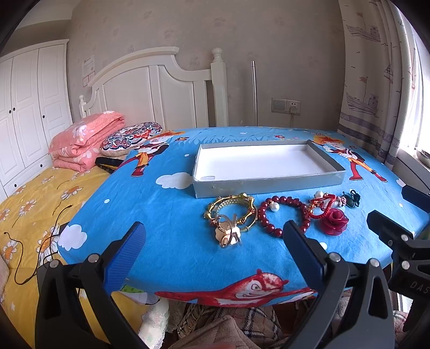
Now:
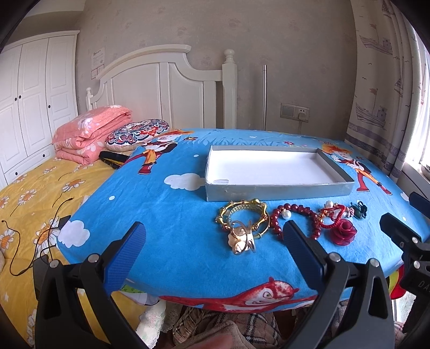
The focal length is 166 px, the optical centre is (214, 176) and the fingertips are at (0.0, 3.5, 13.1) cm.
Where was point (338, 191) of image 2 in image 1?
[329, 181]
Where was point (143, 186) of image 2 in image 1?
[136, 188]
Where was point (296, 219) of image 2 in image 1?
[285, 211]
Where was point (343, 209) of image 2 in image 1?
[334, 198]
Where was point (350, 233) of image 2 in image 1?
[341, 222]
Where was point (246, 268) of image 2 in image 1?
[233, 261]
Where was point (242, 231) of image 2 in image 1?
[229, 225]
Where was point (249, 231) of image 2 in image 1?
[234, 224]
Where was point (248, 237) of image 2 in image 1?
[233, 230]
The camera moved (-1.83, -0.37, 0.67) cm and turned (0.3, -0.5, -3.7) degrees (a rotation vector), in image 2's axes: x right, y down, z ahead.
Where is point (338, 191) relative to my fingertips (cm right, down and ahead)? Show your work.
Same point in image 1: (329, 181)
Lens distortion: too large to triangulate
Depth ≈ 25.0 cm
Right of the camera ≈ 23.6 cm
Down from the camera ≈ 2.8 cm
From the fingertips = (right, down, depth) − fingertips = (23.6, 2.8, 25.0) − (0.0, 3.5, 13.1) = (23.6, -0.7, 11.9) cm
Is that point where the fingertips would close? no
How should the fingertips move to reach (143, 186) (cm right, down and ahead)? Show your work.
Same point in image 1: (136, 188)
Lens distortion: small
Without the rotation = (136, 188) rotated by (-0.3, 0.5, 3.7) degrees = (137, 184)
Disparity in x = 137 − 143 = -6 px, too small to triangulate
Depth ≈ 30.6 cm
Right of the camera ≈ -14.0 cm
Down from the camera ≈ 1.9 cm
From the fingertips = (right, down, depth) − fingertips = (-14.0, 1.9, 30.6) − (0.0, 3.5, 13.1) = (-14.0, -1.6, 17.5) cm
Is that point where the fingertips would close? no
